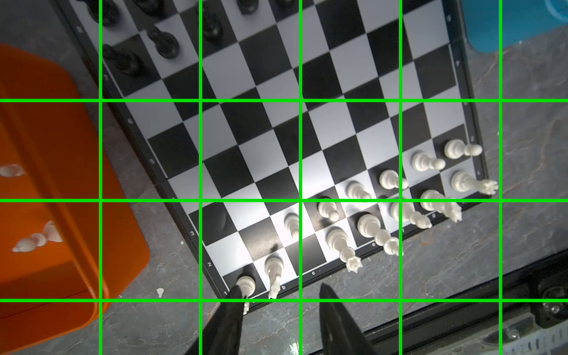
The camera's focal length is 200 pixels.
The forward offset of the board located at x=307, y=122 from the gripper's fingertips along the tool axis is 104 millimetres.
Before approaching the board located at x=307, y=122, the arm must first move 23 millimetres to the right and 54 millimetres up.
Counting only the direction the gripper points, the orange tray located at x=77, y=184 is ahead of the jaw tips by 62 millimetres.
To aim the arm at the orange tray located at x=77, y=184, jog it 141 millimetres to the left and 24 millimetres up.
